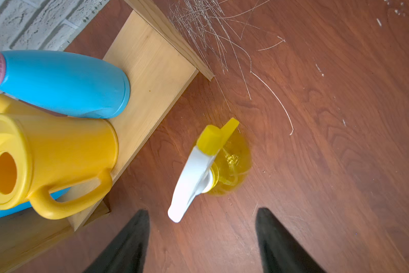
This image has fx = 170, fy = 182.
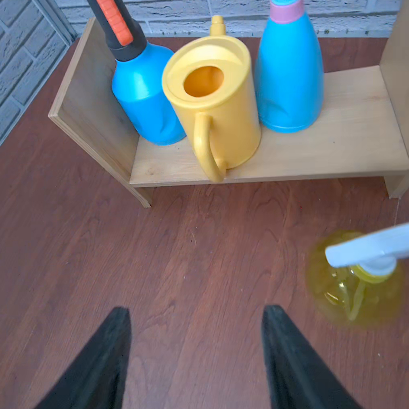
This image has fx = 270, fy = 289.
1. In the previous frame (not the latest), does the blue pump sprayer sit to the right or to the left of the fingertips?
Left
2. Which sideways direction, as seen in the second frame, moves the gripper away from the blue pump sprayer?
Left
